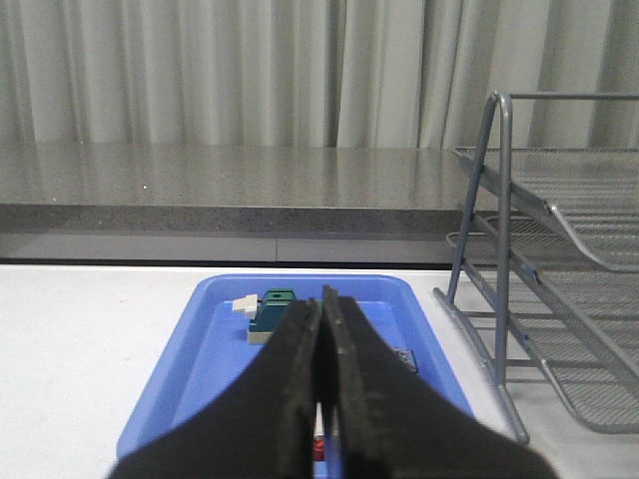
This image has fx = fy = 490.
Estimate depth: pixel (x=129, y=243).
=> Depth: 0.716 m.
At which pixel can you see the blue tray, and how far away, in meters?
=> (x=180, y=378), 0.446 m
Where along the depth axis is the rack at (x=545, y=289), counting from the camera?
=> I'd estimate 0.383 m.
